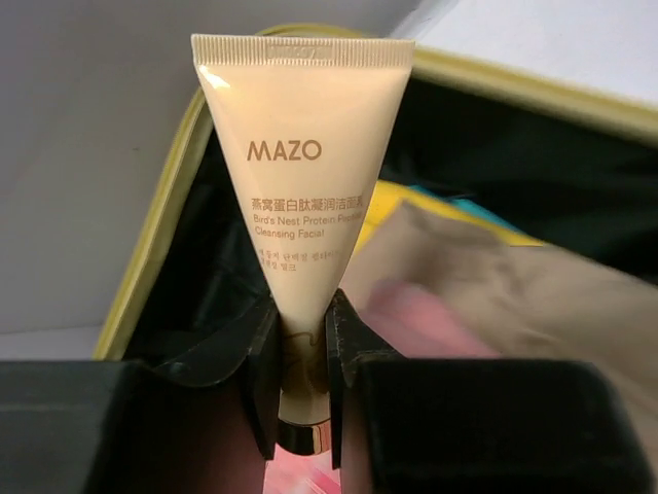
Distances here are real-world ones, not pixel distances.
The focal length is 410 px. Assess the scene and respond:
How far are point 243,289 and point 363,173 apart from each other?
283 mm

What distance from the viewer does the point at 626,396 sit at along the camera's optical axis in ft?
0.515

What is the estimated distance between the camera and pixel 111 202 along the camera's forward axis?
369mm

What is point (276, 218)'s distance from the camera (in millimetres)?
99

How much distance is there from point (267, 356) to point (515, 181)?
0.671 ft

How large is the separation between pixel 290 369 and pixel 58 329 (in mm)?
500

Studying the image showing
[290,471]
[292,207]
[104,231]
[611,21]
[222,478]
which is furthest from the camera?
[104,231]

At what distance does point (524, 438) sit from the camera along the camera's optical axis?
0.030 m

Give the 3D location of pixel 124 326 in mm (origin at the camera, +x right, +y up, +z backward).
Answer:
(-166, -64, -340)

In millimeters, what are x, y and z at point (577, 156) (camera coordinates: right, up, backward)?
(126, 46, -197)

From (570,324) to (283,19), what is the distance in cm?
28.1

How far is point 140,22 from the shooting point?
25.3 cm

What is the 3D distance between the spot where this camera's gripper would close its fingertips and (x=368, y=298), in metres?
0.084

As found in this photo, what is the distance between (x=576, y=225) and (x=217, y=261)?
28.2 centimetres

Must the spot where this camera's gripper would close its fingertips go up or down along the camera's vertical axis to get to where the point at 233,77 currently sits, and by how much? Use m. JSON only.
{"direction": "up", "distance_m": 0.054}

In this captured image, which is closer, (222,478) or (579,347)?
(222,478)

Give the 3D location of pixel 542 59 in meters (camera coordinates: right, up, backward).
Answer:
(0.162, 0.140, -0.292)

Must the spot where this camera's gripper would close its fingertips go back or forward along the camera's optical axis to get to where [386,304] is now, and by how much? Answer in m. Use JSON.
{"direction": "forward", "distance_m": 0.061}

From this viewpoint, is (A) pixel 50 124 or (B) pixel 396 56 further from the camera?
(A) pixel 50 124

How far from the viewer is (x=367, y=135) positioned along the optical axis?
93mm

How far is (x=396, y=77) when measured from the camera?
3.52 inches

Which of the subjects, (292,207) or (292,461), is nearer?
(292,207)

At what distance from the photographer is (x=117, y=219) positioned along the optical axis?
394 millimetres

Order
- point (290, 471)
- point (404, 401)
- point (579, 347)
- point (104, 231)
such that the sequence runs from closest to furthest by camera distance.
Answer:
point (404, 401), point (579, 347), point (290, 471), point (104, 231)

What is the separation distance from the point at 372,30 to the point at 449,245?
0.238m

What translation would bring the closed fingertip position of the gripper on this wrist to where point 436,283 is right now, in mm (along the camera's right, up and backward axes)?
(65, 0, -58)

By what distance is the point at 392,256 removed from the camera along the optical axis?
9.27 inches
